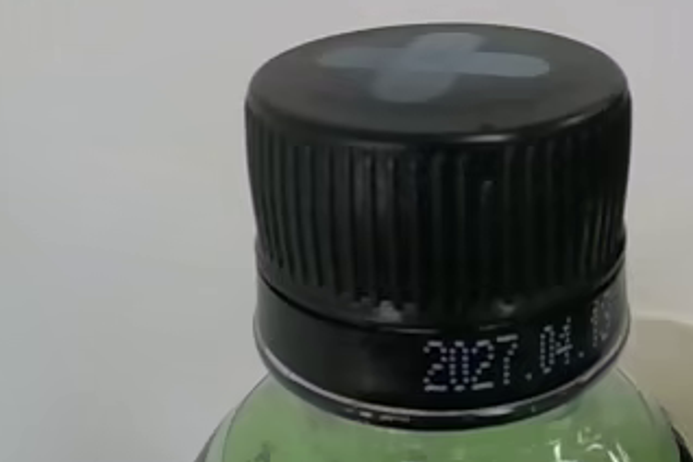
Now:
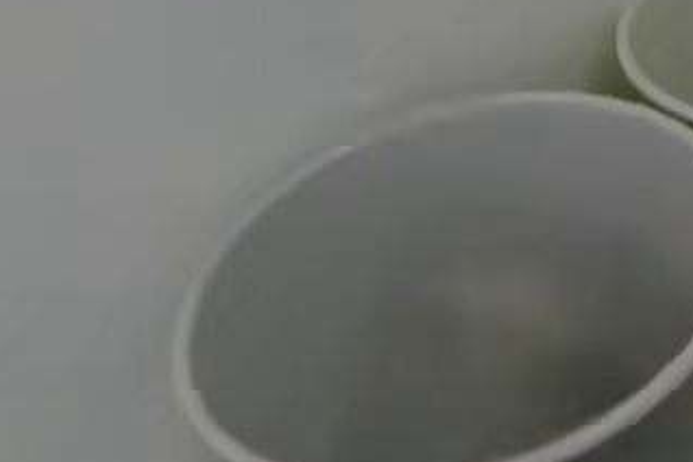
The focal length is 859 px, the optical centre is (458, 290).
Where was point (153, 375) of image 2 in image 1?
out of view
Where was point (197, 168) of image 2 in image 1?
out of view
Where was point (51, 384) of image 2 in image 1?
out of view
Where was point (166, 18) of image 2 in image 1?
out of view
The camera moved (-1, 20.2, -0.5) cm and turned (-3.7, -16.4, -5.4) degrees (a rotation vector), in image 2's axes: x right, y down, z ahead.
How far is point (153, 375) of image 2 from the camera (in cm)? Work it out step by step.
Same point in image 1: out of view, so can't triangulate
Estimated depth ≈ 39.9 cm
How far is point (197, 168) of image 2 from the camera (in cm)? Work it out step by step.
Same point in image 1: out of view, so can't triangulate
Estimated depth ≈ 35.9 cm
